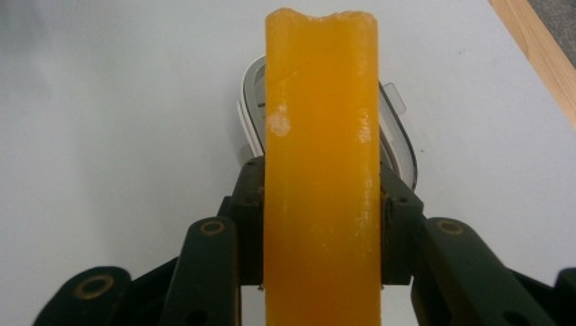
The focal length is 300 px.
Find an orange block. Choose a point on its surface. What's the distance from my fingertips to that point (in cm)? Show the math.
Where the fingertips would meet: at (310, 185), depth ~ 11.2 cm
Orange block: at (322, 136), depth ~ 7.4 cm
Ahead = object depth - fingertip depth = 7.4 - 11.2 = -3.8 cm
Right of the fingertips ~ 0.0 cm
Down from the fingertips ~ -1.5 cm
Straight-line distance = sqrt(ahead**2 + right**2 + down**2) = sqrt((-3.8)**2 + 0.0**2 + (-1.5)**2) = 4.1 cm
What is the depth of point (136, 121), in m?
0.23
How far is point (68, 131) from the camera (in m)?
0.22
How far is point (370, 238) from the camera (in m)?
0.07
